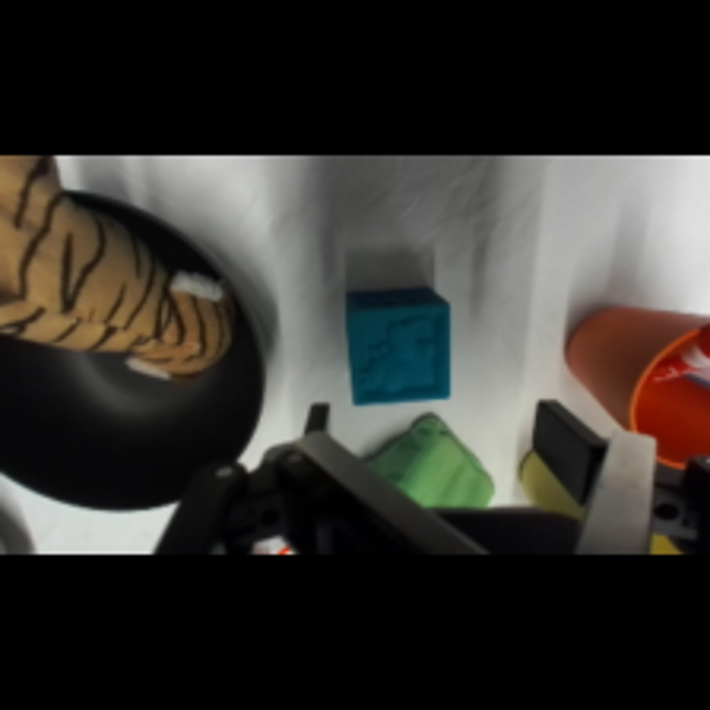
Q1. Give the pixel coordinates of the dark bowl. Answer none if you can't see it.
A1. (112, 419)

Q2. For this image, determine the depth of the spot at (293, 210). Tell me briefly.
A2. Approximately 233 millimeters.

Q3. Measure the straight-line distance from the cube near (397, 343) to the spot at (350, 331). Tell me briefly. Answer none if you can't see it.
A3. Straight line: 27 millimeters.

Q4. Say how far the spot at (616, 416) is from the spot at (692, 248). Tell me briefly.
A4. Close to 128 millimeters.

